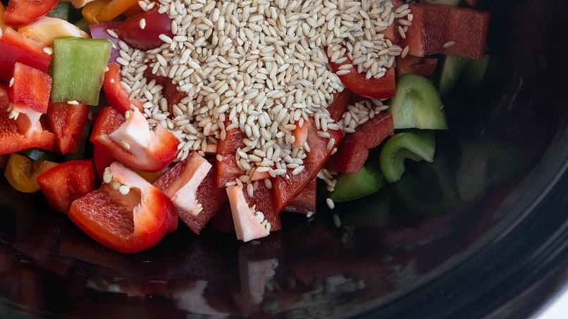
range to the red bell pepper piece near 124,212 (cm): 33.9
the red bell pepper piece near 124,212 width, estimated (cm): 3.1
